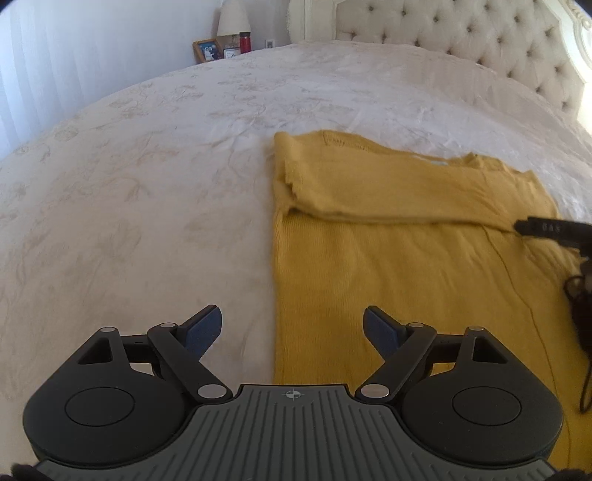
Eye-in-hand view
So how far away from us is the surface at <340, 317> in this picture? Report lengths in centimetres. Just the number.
16.3
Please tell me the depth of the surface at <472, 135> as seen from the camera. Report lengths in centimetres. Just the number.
41.6
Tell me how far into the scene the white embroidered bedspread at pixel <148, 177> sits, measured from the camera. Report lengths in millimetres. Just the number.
283
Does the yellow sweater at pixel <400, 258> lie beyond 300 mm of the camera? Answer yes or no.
no
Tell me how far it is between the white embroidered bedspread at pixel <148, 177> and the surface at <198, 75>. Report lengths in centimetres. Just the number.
50.7
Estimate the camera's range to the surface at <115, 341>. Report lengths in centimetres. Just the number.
7.7
